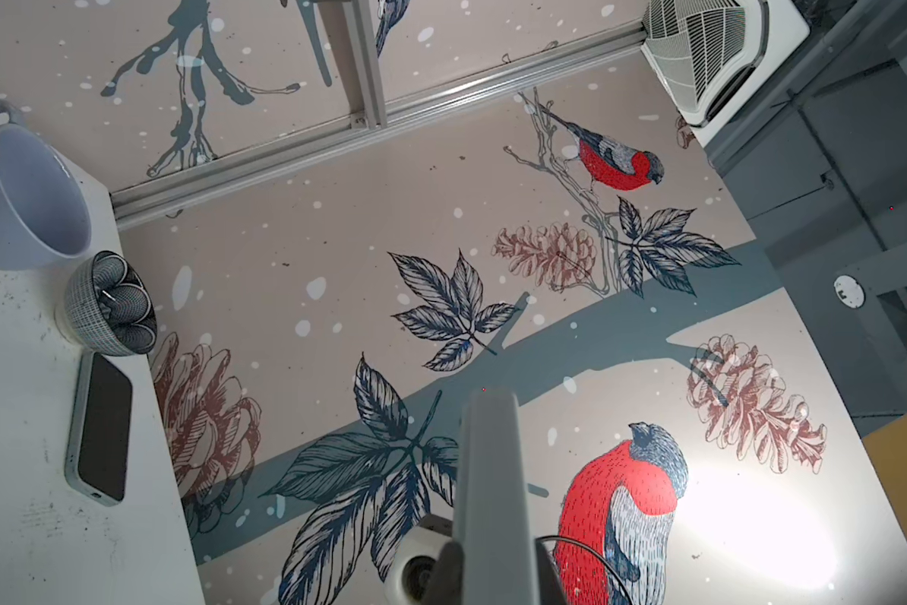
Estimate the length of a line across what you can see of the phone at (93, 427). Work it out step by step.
True span ~ 6.2 cm
Opposite edges: (72, 426), (129, 430)
Span in the image = sqrt((129 - 72)**2 + (430 - 426)**2) = 57 px
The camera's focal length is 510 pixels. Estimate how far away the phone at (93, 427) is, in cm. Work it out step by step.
Depth = focal length * true span / span in the image = 510 * 6.2 / 57 = 55.5 cm
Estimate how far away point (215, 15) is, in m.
0.608
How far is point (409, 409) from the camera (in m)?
0.758
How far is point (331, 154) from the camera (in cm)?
86.7
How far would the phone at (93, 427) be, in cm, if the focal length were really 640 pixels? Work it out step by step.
Depth = focal length * true span / span in the image = 640 * 6.2 / 57 = 69.6 cm
